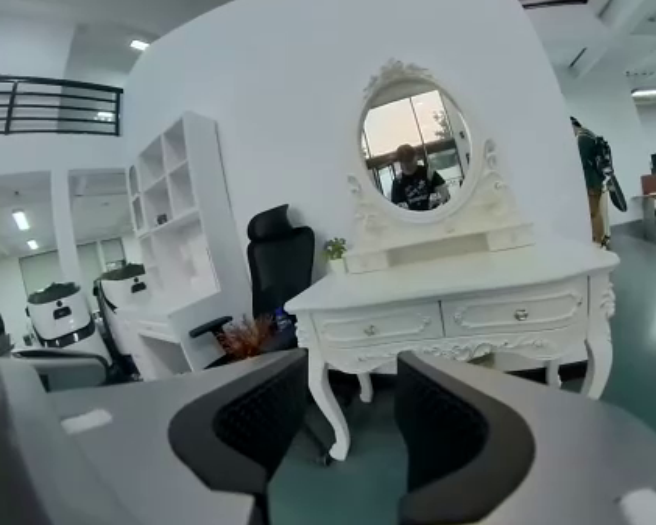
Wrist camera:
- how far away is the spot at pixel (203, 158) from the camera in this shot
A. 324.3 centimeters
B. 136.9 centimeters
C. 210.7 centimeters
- B. 136.9 centimeters
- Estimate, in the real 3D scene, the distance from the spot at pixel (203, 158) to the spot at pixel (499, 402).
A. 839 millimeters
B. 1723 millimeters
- B. 1723 millimeters
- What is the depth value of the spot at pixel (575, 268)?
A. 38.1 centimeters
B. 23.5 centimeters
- A. 38.1 centimeters
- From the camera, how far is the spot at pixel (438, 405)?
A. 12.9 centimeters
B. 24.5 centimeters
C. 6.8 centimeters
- C. 6.8 centimeters
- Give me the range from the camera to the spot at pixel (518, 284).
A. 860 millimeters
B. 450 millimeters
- B. 450 millimeters
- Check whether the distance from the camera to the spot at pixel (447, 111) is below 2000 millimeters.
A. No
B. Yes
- B. Yes
